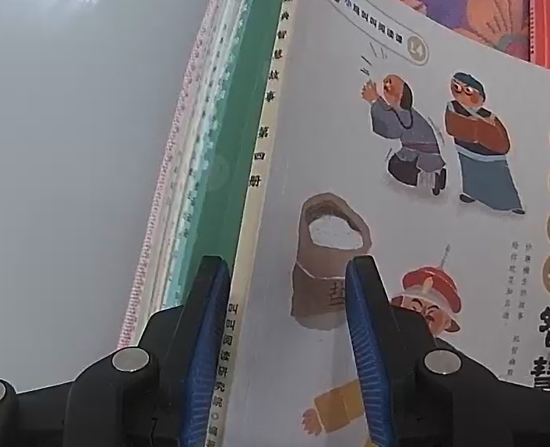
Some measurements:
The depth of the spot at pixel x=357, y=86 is 0.142 m.
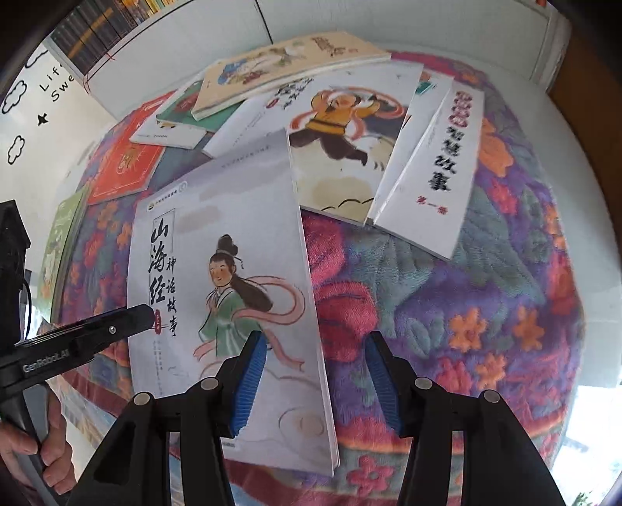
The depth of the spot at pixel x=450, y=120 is 0.150 m.
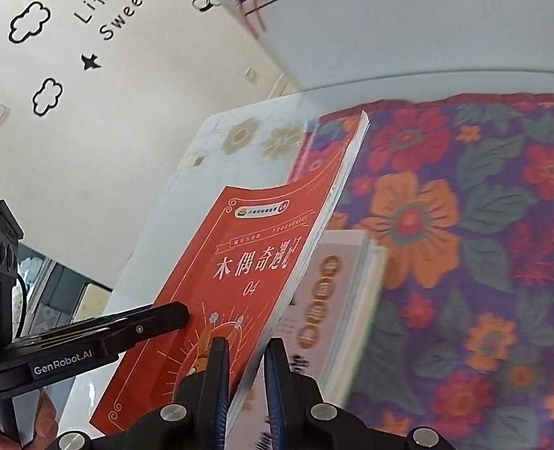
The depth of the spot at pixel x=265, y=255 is 0.170 m.
